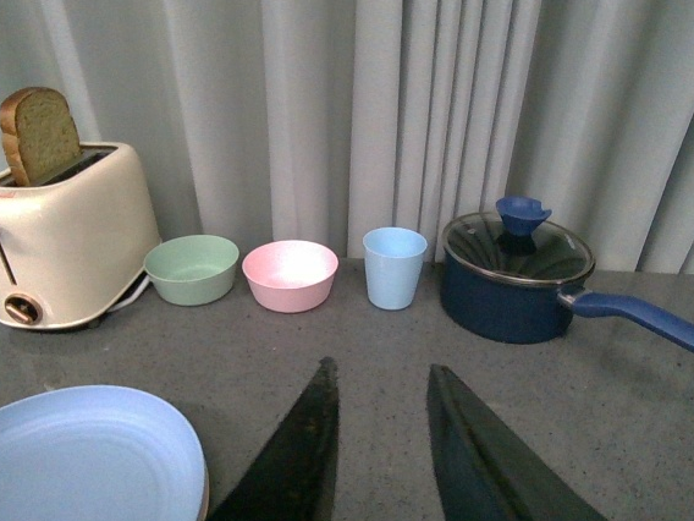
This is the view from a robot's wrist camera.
the dark blue lidded pot at 516,277 depth value: 506 millimeters
depth diff the spot at 549,42 - the light blue plate at 66,471: 201 millimeters
depth at the spot at 59,182: 522 millimeters
measured depth of the spot at 458,143: 602 millimeters
